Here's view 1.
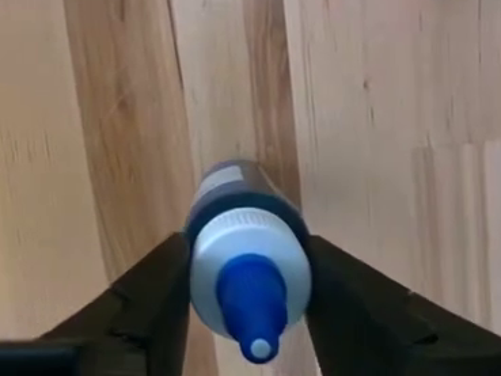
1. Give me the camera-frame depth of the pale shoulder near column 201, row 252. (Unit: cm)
9.0
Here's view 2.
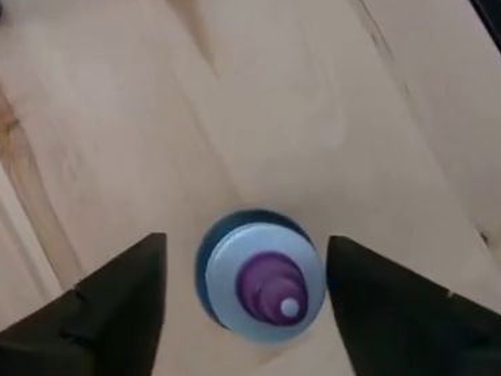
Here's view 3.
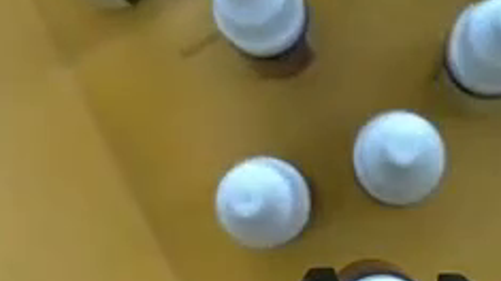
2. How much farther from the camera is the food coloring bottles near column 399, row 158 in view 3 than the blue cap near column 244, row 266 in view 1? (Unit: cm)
4.1
